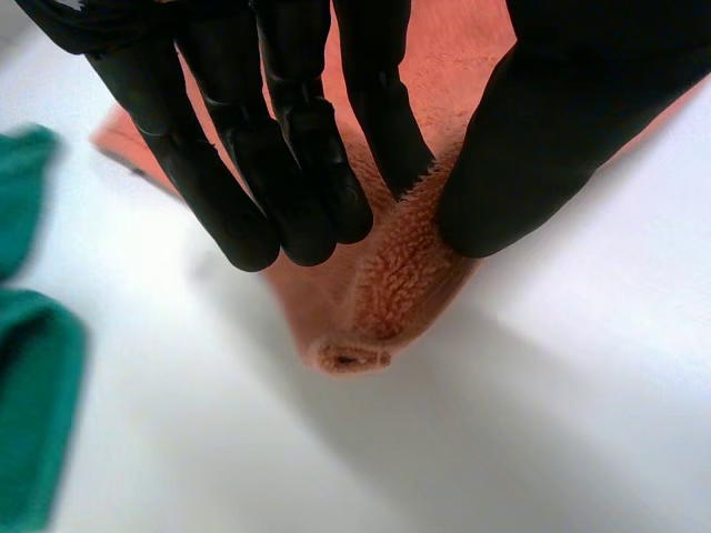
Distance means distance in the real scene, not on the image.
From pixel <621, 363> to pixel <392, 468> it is ten centimetres.
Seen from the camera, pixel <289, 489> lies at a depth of nineteen centimetres.
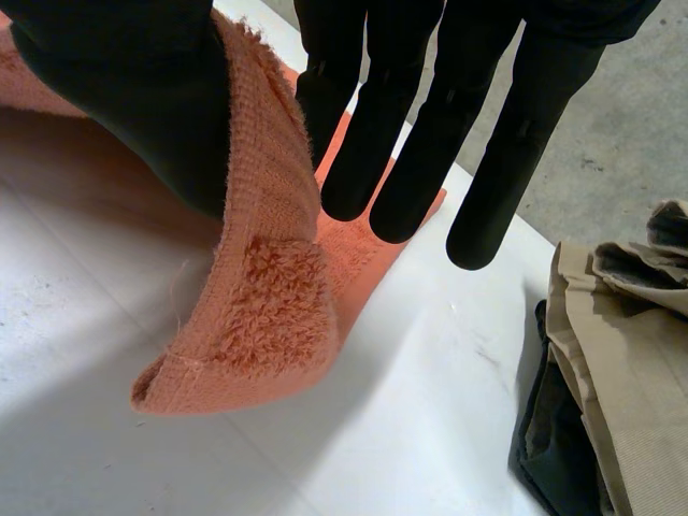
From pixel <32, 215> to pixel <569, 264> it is thirty-three centimetres.
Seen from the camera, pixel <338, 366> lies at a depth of nineteen centimetres.
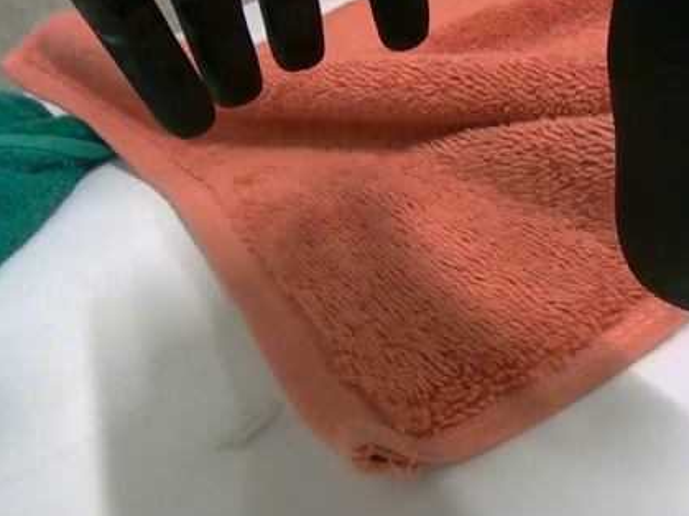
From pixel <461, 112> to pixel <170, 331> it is eleven centimetres.
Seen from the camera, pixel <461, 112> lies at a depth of twenty centimetres.
